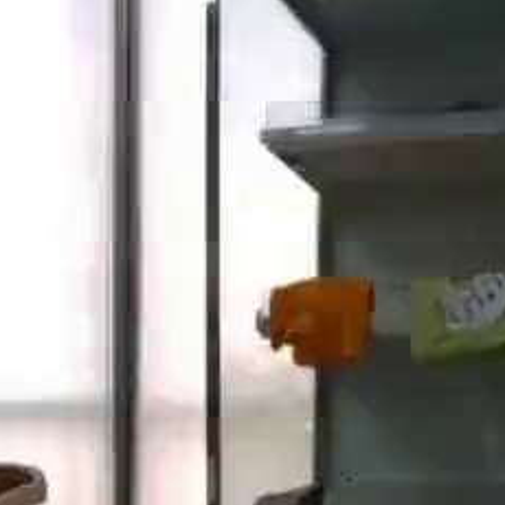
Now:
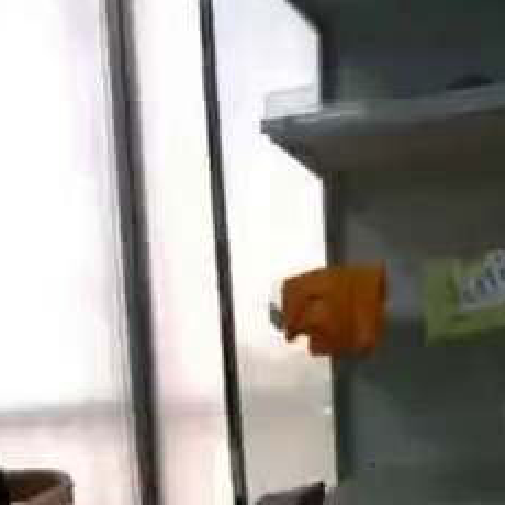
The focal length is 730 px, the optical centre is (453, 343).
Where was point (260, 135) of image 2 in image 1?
[259, 144]
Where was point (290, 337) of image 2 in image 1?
[276, 345]
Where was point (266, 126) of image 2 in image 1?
[266, 136]
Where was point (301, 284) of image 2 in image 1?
[291, 293]
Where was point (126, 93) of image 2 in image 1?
[128, 95]
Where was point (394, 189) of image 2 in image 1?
[388, 207]
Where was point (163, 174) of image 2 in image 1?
[160, 177]
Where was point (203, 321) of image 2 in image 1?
[189, 326]
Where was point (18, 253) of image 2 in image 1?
[8, 246]
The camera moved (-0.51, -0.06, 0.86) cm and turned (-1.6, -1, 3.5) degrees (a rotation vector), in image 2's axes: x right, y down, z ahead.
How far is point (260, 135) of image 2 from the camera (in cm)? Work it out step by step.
In image 1: (259, 144)
Lens distortion: small
Without the rotation = (259, 144) rotated by (1.6, 1, -3.5) degrees = (259, 135)
Parallax in x = 259 - 260 = -1 px, too small to triangulate
Depth by eye ~ 131.6 cm
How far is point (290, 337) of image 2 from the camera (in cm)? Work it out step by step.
In image 1: (276, 345)
Lens distortion: small
Without the rotation = (276, 345) rotated by (1.6, 1, -3.5) degrees = (289, 335)
Parallax in y = 335 - 337 = -2 px, too small to triangulate
Depth by eye ~ 126.0 cm
